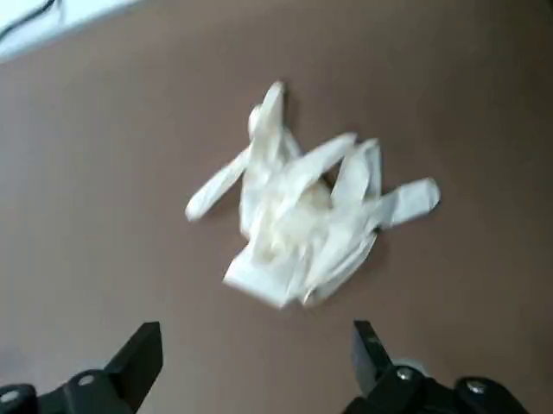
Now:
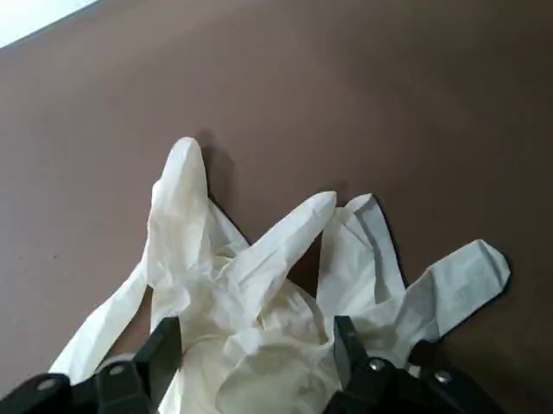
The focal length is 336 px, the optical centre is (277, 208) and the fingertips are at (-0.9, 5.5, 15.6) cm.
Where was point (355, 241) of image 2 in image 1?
[361, 165]
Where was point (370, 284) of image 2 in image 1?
[363, 189]
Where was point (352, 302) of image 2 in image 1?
[352, 196]
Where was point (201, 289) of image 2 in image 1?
[274, 174]
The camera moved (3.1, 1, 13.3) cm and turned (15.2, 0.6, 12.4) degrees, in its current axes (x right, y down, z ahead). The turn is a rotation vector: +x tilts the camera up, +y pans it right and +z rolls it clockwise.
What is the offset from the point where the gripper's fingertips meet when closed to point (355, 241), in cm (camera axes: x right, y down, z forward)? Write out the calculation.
Same point in image 1: (361, 165)
Lens distortion: small
Corrected for the turn = (361, 165) rotated by (-15.2, -0.6, -12.4) degrees = (355, 237)
Disparity in y = 237 - 241 = -4 px, too small to triangulate
Depth by eye ≈ 16.7 cm
Right of the camera = (x - centre x) × depth / focal length = (355 - 277) × 16.7 / 336 = 3.9 cm
Down from the camera = (y - centre y) × depth / focal length = (241 - 208) × 16.7 / 336 = 1.6 cm
Offset = (right, down, depth) - fingertips = (3.9, 1.6, 16.7) - (-0.9, 5.5, 15.6) = (4.8, -3.9, 1.1) cm
If I closed now, would that point be between the fingertips? no
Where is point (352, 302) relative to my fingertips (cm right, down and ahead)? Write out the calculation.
Same point in image 1: (352, 196)
Lens distortion: small
Corrected for the turn = (352, 196) rotated by (-15.2, -0.6, -12.4) degrees = (355, 270)
Disparity in y = 270 - 302 = -32 px
Pixels from centre = 270 - 208 = 62 px
Depth = (focal length × move down - pixels from centre × move ahead) / disparity = (336 × 1 - 62 × 13.3) / (-32) = (336 - 824.6) / (-32) = -488.6 / (-32) = 15.3 cm
Right of the camera = (x - centre x) × depth / focal length = (352 - 277) × 15.3 / 336 = 3.4 cm
Down from the camera = (y - centre y) × depth / focal length = (302 - 208) × 15.3 / 336 = 4.3 cm
Offset = (right, down, depth) - fingertips = (3.4, 4.3, 15.3) - (-0.9, 5.5, 15.6) = (4.3, -1.2, -0.3) cm
If I closed now, would that point be between the fingertips? maybe
